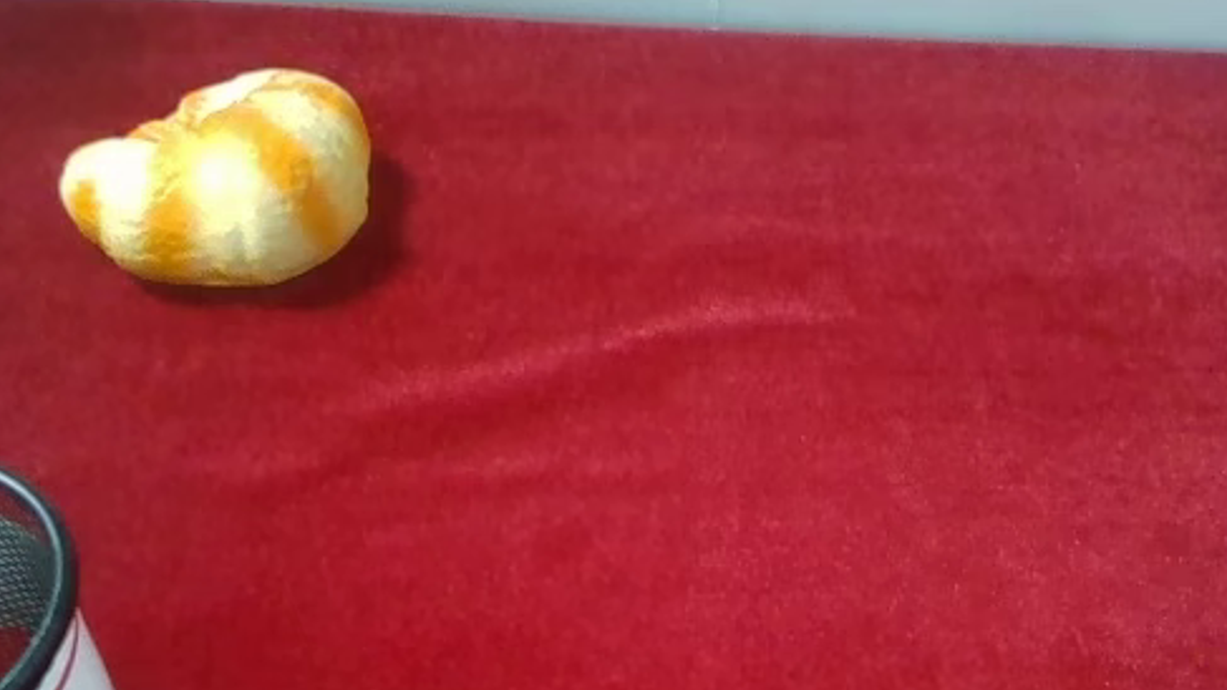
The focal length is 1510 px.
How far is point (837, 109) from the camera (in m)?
0.624
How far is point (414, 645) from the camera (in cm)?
44.9
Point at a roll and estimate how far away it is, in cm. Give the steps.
Position in the image: (225, 177)
Endpoints: (97, 243), (368, 135)
Apparent size = √((368 - 97)² + (243 - 135)²) = 292 px
Real size ≈ 10.3 cm
Distance from the camera = focal length · real size / apparent size = 1510 · 10.3 / 292 = 53.3 cm
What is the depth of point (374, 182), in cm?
59.3
